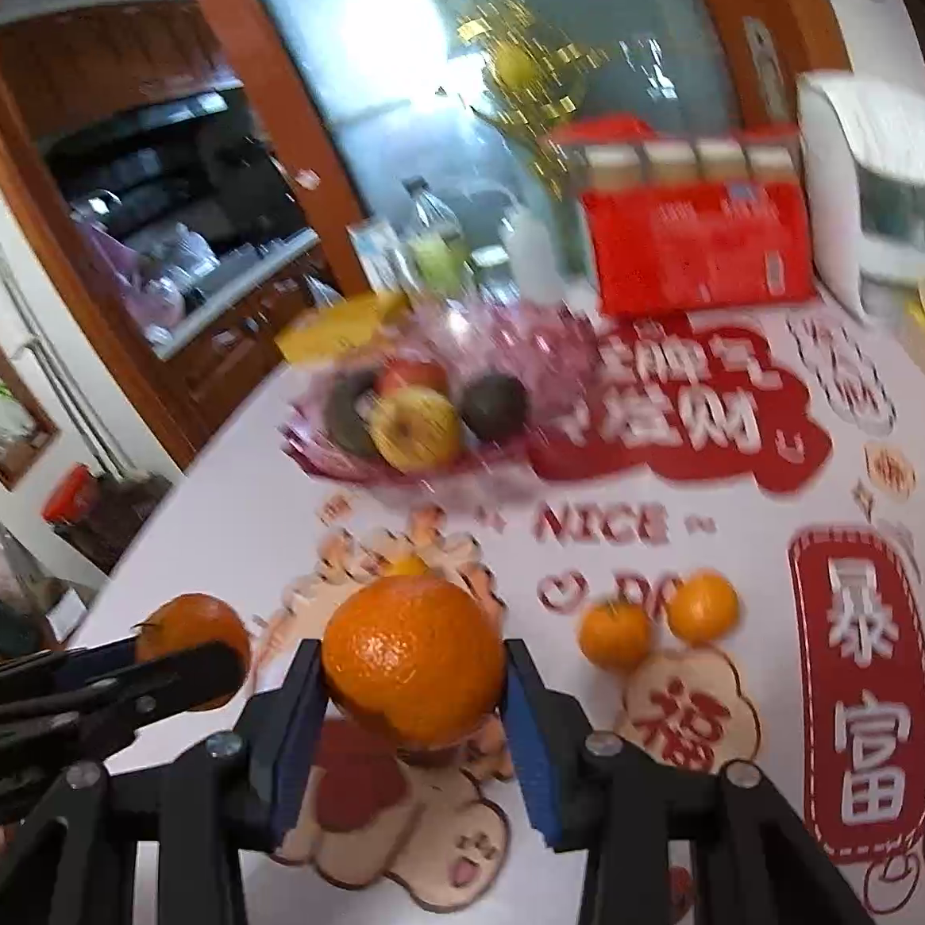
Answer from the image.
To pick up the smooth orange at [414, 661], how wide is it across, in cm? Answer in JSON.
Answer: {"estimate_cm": 4.5}
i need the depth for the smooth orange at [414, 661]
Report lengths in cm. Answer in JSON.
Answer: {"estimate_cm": 10.4}
